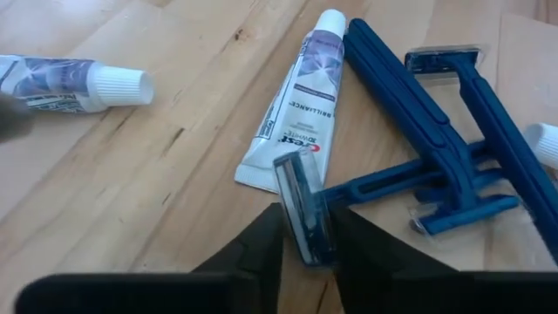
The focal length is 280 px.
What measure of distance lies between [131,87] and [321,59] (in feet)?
0.283

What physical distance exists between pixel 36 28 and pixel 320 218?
190 mm

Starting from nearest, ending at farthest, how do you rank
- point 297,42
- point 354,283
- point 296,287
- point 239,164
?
point 354,283
point 296,287
point 239,164
point 297,42

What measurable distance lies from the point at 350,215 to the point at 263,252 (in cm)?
3.7

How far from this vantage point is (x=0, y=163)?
0.386 feet

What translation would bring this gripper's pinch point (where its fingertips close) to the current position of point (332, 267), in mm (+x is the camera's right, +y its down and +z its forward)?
(7, 17, -16)

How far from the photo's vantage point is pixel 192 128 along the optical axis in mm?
130

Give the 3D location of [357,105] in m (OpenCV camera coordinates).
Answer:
(0.039, -0.027, 0.142)

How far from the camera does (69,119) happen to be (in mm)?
130

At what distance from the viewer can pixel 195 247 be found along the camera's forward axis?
10.5cm

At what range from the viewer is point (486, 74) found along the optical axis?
0.159 metres

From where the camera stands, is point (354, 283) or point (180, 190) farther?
point (180, 190)

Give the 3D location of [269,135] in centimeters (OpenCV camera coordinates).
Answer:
(-0.5, -1.1, 12.3)

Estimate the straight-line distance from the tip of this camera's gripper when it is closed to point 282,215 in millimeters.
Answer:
15

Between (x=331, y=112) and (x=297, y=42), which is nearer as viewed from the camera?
(x=331, y=112)

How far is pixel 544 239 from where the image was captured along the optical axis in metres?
0.102

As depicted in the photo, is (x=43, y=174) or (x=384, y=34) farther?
(x=384, y=34)

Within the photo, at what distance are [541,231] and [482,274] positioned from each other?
0.098 meters

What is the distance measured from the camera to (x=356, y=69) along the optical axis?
0.146m

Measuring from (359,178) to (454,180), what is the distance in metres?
0.036

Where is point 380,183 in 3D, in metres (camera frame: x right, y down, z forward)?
(0.041, 0.010, 0.115)

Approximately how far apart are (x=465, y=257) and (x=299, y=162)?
0.242 ft

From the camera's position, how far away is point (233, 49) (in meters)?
0.158

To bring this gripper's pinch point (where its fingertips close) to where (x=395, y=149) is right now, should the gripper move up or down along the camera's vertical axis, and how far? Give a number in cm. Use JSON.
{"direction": "up", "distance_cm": 2.4}

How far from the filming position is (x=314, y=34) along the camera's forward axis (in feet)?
0.463

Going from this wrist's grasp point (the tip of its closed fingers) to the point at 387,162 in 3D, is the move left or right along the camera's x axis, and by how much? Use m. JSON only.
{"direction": "right", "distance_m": 0.038}

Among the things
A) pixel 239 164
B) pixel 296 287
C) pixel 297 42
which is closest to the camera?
pixel 296 287
